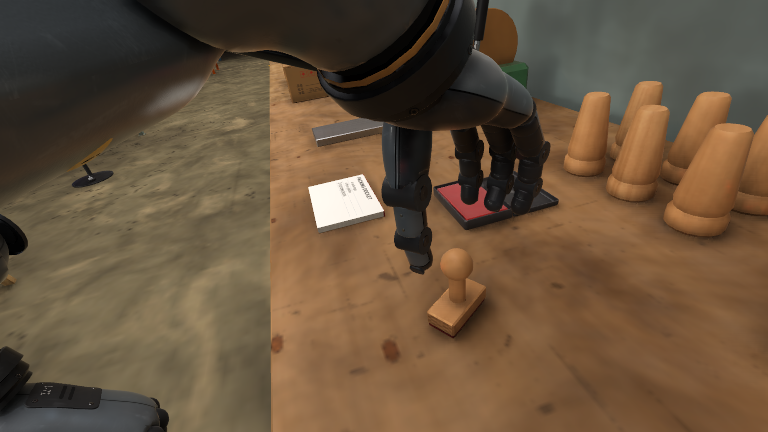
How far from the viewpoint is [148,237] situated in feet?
7.179

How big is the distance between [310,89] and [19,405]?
3.694 ft

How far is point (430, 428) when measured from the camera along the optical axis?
26.1 centimetres

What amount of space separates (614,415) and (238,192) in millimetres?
2667

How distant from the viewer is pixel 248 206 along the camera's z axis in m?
2.377

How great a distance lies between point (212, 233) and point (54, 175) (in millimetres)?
2289

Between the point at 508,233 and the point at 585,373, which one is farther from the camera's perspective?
the point at 508,233

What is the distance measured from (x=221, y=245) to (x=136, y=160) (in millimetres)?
2307

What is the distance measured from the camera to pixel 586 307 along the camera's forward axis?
336 mm

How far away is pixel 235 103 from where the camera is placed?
17.292ft

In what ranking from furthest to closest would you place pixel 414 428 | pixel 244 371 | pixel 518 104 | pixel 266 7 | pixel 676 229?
1. pixel 244 371
2. pixel 676 229
3. pixel 414 428
4. pixel 518 104
5. pixel 266 7

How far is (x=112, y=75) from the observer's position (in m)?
0.069

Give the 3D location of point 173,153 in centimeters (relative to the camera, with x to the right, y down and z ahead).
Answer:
(-216.6, -64.3, 357.1)

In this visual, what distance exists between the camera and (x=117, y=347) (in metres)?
1.451

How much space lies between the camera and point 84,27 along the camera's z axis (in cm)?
6.6

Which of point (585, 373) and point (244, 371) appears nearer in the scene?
point (585, 373)

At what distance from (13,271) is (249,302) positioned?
164.1 centimetres

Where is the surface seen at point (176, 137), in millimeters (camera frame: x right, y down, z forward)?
(-2433, -921, 4070)

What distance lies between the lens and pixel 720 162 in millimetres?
358

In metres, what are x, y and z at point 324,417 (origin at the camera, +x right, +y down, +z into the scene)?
(-0.048, 0.161, 0.277)

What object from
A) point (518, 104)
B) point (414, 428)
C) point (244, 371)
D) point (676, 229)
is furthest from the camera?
point (244, 371)

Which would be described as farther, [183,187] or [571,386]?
[183,187]

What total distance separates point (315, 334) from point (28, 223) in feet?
11.175
